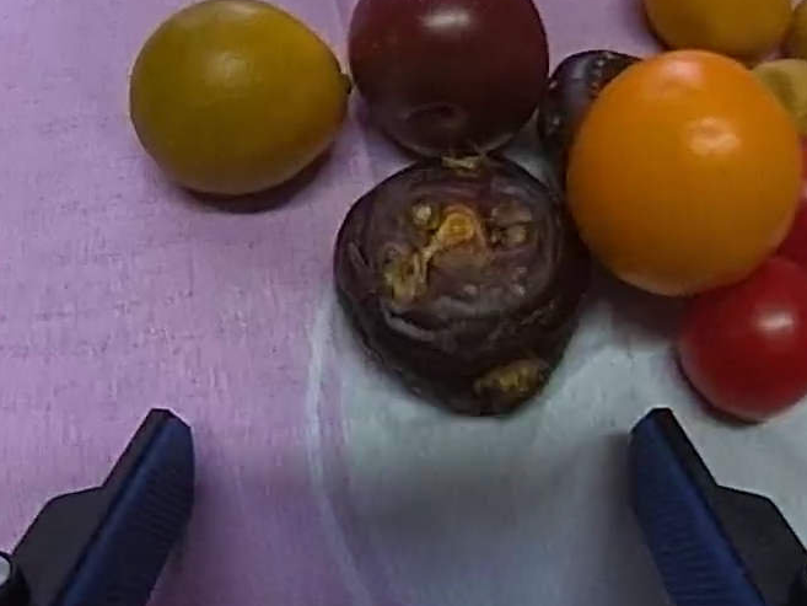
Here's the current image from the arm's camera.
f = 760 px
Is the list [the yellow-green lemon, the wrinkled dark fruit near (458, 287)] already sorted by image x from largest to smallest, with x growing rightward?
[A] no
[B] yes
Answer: [A] no
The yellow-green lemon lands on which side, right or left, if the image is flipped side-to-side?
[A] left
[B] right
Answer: [B] right
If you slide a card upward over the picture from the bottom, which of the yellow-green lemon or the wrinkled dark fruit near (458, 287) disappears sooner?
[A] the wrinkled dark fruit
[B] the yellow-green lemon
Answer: [A] the wrinkled dark fruit
